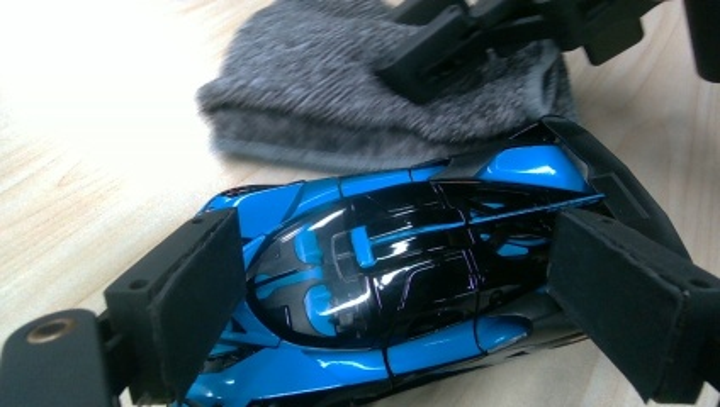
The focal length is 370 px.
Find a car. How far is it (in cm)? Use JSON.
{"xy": [396, 258], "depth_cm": 9.2}
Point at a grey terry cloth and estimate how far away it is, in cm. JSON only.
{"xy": [298, 105], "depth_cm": 13.6}
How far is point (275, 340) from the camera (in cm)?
9.1
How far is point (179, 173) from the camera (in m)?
0.146
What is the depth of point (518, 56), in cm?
14.0
